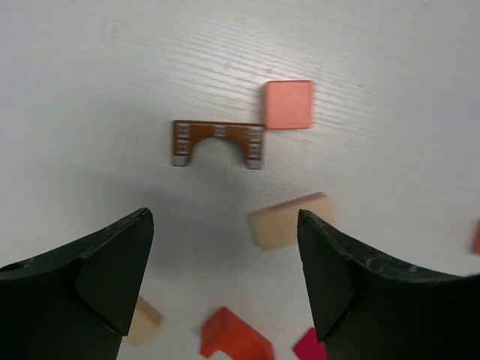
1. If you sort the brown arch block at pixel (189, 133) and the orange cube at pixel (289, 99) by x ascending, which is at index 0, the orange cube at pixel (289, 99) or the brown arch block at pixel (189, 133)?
the brown arch block
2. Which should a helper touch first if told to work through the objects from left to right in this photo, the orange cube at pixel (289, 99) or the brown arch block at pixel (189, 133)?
the brown arch block
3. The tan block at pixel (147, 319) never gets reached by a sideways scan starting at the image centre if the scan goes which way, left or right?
right
